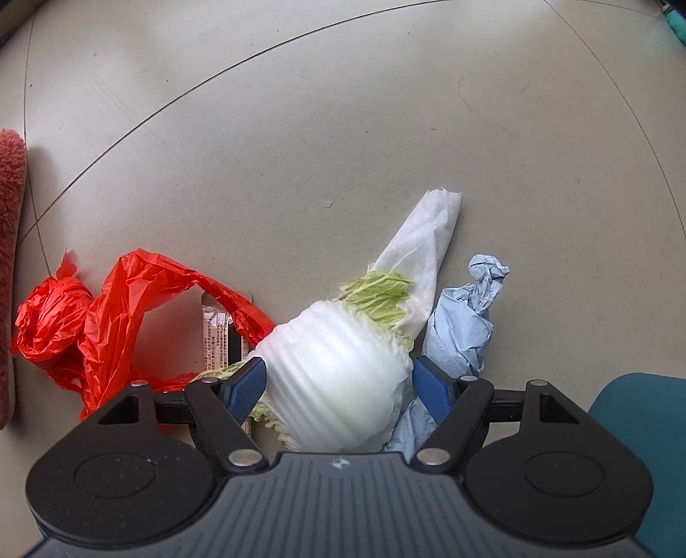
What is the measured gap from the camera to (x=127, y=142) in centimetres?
18.1

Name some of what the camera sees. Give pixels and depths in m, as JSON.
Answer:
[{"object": "white-and-green cabbage chunk", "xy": [335, 378], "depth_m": 0.126}, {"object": "crumpled red plastic bag", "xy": [107, 322], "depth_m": 0.138}]

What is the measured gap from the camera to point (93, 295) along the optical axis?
0.574ft

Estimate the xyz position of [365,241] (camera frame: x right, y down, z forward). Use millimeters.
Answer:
(15, -23, 182)

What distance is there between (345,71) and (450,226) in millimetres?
127

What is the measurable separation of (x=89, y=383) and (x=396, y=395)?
0.17 metres

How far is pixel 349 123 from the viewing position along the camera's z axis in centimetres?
18.4

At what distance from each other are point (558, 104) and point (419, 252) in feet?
0.65

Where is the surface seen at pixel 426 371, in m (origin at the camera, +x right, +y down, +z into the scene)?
(0.034, 0.035, 0.119)

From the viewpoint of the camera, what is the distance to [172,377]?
177 millimetres

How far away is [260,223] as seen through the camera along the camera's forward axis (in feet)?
0.59

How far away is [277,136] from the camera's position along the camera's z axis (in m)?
0.18

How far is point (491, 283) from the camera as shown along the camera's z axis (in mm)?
141

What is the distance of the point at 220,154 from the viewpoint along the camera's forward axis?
18.1cm

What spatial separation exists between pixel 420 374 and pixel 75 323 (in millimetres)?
193
